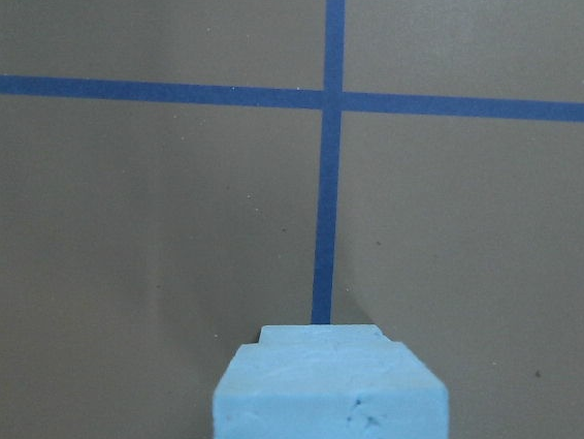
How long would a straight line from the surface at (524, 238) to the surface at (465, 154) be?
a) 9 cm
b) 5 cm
b
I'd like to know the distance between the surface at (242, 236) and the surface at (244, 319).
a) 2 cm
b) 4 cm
b
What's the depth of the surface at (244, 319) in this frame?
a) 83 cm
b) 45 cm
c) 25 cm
c
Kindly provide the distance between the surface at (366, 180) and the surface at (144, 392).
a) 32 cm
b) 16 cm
b
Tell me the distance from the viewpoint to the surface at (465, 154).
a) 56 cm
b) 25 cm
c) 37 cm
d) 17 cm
b
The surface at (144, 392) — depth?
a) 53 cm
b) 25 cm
b
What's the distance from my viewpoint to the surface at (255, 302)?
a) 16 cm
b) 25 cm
b
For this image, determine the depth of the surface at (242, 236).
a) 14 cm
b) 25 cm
b
